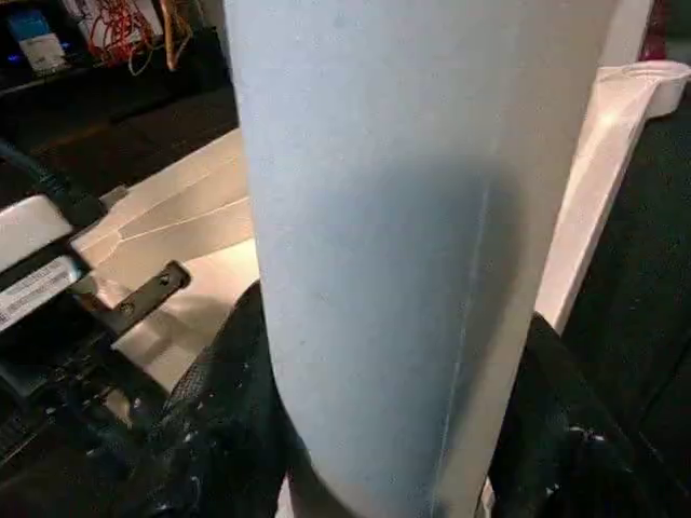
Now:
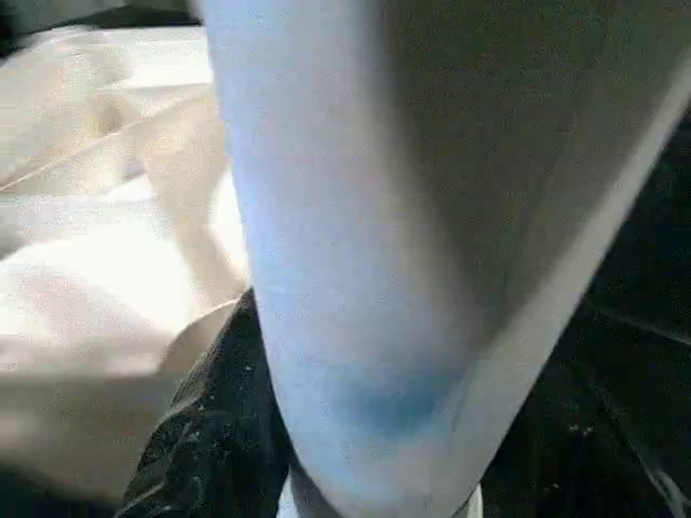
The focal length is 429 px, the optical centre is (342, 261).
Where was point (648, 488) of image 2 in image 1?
on the gripper
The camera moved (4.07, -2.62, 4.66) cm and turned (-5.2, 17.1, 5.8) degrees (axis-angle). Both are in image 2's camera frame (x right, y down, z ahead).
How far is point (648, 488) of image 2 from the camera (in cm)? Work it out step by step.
Same point in image 1: it moves with the camera, so can't triangulate
Depth ≈ 5.4 cm
